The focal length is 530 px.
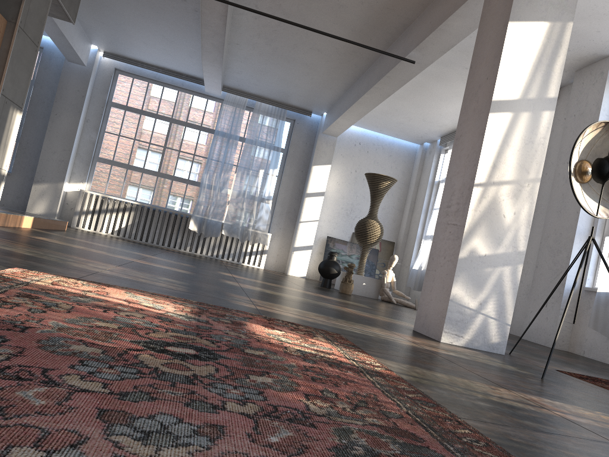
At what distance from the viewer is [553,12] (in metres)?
4.45

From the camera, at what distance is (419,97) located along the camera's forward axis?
10.2 metres

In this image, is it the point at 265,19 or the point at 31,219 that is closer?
the point at 31,219

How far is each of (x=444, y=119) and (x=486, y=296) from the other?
24.8 ft

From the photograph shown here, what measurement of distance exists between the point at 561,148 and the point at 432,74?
2.57 m

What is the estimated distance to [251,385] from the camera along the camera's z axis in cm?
149

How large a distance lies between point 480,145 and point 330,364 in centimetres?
286

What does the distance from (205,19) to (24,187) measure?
665 cm

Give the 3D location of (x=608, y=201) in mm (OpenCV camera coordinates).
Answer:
(2177, -298, 4070)

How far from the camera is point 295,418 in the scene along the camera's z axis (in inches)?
51.0

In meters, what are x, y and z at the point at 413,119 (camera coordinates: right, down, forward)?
(1.91, -2.65, 11.64)

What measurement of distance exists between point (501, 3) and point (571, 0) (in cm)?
57

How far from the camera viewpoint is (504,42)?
14.2 feet

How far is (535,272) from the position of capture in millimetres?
7526

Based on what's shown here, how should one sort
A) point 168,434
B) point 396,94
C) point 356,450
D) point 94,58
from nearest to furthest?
point 168,434 < point 356,450 < point 396,94 < point 94,58

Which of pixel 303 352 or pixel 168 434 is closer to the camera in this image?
pixel 168 434

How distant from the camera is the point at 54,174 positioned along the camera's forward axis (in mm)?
11421

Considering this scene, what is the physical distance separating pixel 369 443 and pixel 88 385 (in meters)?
0.65

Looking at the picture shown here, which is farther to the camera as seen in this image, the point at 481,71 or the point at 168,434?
the point at 481,71

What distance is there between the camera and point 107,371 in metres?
1.31

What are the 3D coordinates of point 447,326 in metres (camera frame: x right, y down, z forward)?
(0.97, 0.70, 4.23)

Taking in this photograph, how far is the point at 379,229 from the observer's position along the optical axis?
9.98 metres

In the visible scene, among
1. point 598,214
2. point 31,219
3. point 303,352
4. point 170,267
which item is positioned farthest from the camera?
point 31,219
